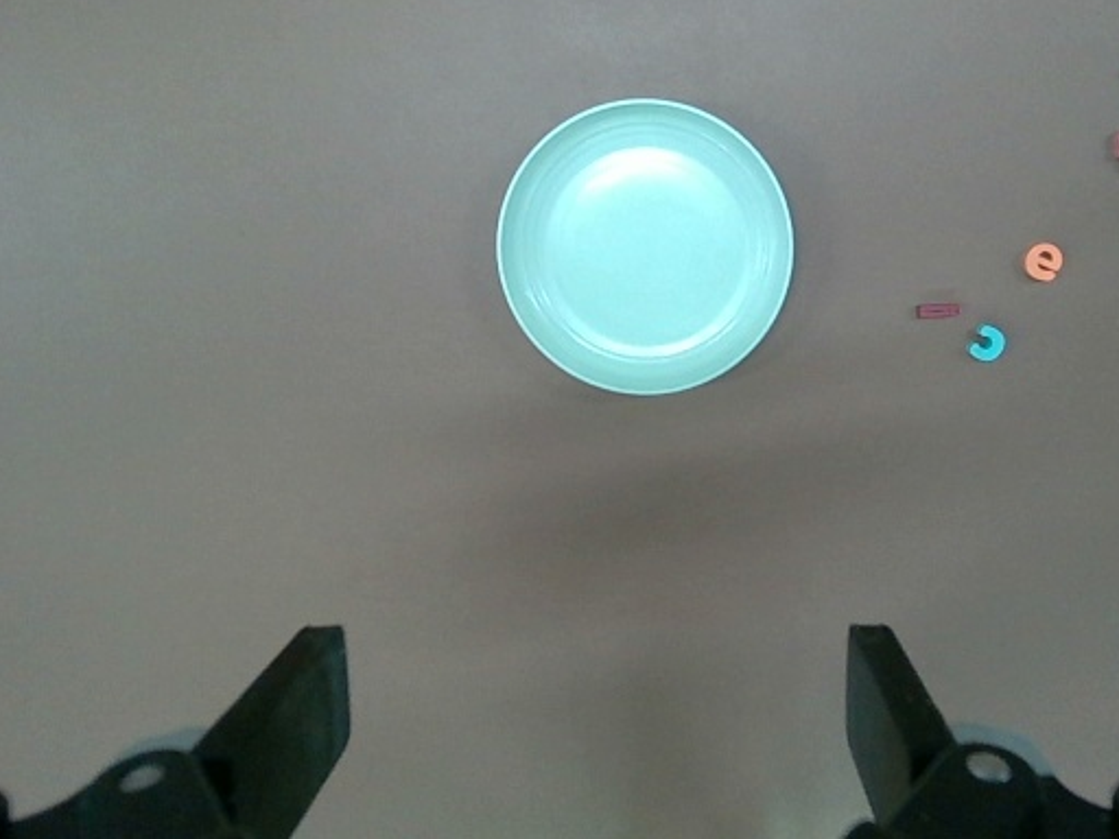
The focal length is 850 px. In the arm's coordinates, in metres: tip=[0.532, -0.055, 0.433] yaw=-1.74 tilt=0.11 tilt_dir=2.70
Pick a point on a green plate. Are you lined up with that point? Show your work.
Green plate: at (643, 232)
Where the gripper would land: (657, 293)
Error right in the image: about -0.008 m
Error up in the image: about 0.042 m
Image right, in the arm's axes = (cos(yaw), sin(yaw)) = (cos(-1.74), sin(-1.74)) = (-0.168, -0.986)
Image up, in the arm's axes = (-sin(yaw), cos(yaw)) = (0.986, -0.168)
Move = error right * image right + error up * image up = -0.008 * (-0.168, -0.986) + 0.042 * (0.986, -0.168) = (0.043, 0.001) m
Target = tip + move = (0.532, -0.055) + (0.043, 0.001) = (0.575, -0.054) m
Length of the move = sqrt(0.043^2 + 0.001^2) = 0.043 m
Lined up (within 0.02 m)? 0.043 >= 0.02, so no
